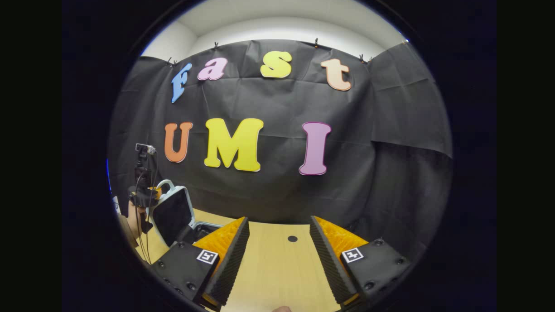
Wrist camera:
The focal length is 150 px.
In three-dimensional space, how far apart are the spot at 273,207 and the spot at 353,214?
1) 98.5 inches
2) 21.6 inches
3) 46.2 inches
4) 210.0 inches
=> 2
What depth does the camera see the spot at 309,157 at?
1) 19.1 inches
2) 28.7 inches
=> 2
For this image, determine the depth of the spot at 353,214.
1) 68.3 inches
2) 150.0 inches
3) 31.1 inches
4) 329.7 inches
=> 3
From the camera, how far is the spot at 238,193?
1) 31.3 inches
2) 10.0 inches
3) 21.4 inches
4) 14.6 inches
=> 1
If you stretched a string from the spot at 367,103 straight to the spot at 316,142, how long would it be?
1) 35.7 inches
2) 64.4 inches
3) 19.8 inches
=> 3
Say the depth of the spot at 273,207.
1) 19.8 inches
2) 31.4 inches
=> 2
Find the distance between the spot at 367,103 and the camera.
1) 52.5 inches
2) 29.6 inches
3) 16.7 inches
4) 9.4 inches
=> 2
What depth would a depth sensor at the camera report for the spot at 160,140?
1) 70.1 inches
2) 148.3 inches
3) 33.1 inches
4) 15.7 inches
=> 3
